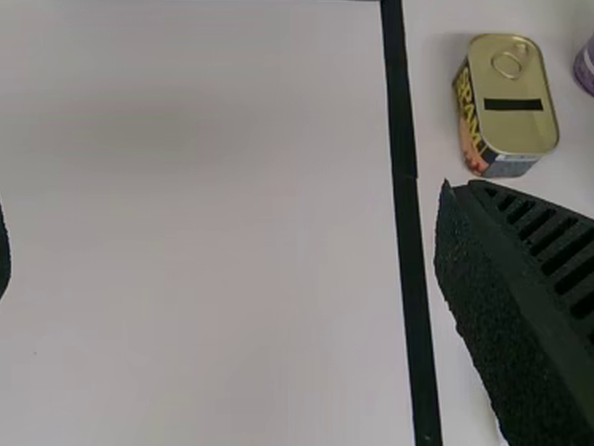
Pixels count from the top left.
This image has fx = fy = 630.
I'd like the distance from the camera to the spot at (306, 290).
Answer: ~443 millimeters
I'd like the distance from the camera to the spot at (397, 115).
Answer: ~493 millimeters
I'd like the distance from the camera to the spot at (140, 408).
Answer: ~411 millimeters
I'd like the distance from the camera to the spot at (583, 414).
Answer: ~68 millimeters
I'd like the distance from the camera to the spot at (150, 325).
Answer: ~428 millimeters
